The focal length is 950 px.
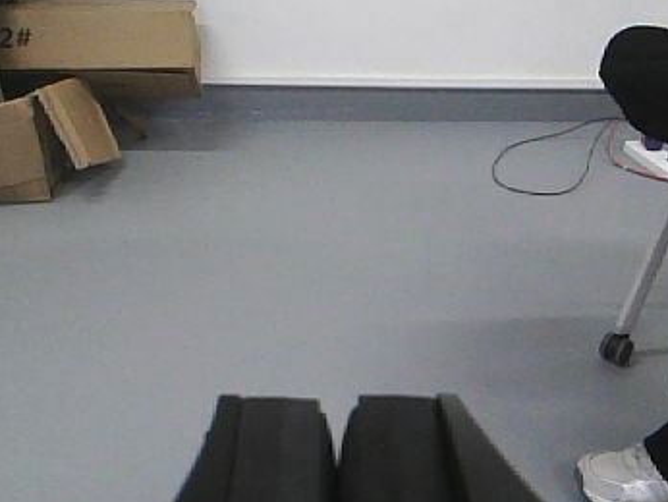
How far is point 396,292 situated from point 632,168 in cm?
90.2

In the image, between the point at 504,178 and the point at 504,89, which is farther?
the point at 504,89

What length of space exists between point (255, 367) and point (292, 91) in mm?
1204

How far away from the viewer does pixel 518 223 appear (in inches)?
85.97

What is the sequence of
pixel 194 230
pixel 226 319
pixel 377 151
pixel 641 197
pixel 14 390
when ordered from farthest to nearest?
pixel 377 151 > pixel 641 197 > pixel 194 230 > pixel 226 319 > pixel 14 390

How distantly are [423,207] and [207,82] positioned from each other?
31.47 inches

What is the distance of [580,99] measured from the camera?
8.892 ft

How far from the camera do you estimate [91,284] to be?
1.905m

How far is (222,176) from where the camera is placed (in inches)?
93.30

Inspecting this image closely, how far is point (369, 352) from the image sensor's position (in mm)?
1721

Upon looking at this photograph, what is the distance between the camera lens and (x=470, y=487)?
0.324 feet

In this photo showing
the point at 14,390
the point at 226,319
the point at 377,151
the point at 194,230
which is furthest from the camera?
the point at 377,151

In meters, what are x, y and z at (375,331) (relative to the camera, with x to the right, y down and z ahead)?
(0.077, 0.149, 1.784)

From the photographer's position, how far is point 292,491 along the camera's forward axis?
100mm

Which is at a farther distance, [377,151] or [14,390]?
[377,151]

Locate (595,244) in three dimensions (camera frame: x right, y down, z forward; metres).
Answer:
(0.575, -0.015, 2.108)

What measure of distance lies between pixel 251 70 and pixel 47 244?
87.2cm

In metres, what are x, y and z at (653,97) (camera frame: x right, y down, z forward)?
(0.438, -0.211, 1.311)

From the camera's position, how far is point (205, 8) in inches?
101.04

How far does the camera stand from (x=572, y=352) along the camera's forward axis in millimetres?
1736

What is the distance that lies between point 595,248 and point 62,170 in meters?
1.261

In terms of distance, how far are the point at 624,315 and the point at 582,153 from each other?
955 millimetres

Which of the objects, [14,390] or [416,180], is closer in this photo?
[14,390]
